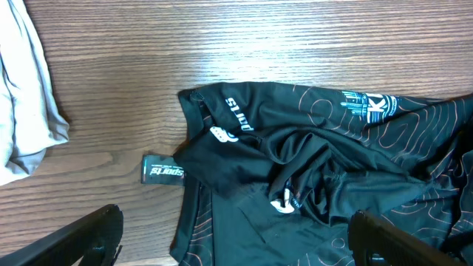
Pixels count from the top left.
The cloth at x=33, y=125 is the target; the vertical direction the small dark tag needs to travel in the image is up.
The horizontal direction the small dark tag must move in the image to reach the cloth at x=33, y=125 is left.
